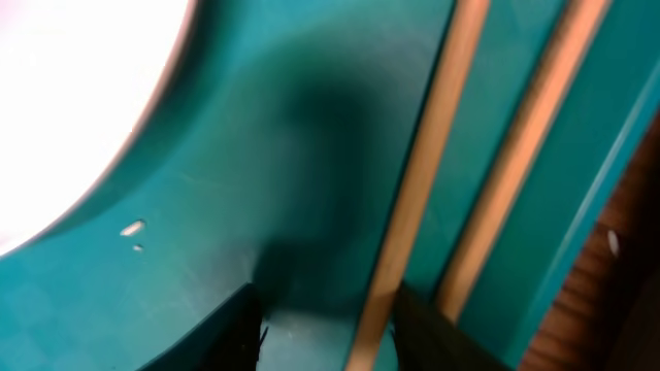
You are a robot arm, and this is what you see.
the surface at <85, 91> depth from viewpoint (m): 0.079
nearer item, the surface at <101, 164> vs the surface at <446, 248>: surface at <101, 164>
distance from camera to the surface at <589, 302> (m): 0.095
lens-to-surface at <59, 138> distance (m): 0.080
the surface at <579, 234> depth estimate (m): 0.080
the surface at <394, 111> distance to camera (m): 0.088
